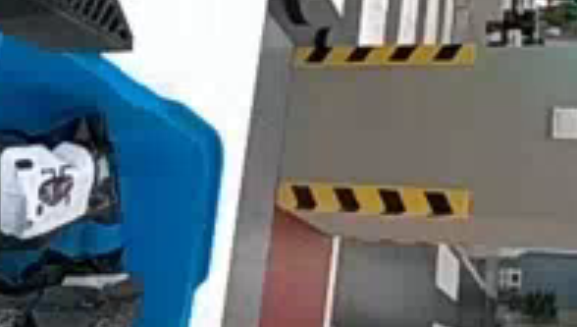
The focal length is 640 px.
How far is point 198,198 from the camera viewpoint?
509 millimetres

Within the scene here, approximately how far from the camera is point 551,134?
2357 millimetres

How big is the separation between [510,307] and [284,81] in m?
10.23

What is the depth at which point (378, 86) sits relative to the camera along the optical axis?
2.69m

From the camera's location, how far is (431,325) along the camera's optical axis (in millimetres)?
6615

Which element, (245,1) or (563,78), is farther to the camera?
(563,78)

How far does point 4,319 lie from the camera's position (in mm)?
360

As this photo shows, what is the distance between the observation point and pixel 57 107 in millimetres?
434

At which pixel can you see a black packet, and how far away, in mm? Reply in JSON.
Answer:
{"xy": [92, 322], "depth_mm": 380}

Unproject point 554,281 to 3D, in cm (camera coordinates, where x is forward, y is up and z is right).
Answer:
(1131.0, -218.4, 494.3)

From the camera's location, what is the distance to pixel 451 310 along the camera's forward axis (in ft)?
26.42

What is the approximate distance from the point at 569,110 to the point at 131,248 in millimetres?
2221

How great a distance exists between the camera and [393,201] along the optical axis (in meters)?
2.53

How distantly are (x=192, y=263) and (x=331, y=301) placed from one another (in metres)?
3.13

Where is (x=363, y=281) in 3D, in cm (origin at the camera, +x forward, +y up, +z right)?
(407.1, -76.3, 49.1)

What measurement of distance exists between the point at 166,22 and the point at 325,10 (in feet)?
9.13

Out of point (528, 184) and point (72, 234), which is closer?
point (72, 234)

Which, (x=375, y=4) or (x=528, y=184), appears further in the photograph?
(x=375, y=4)
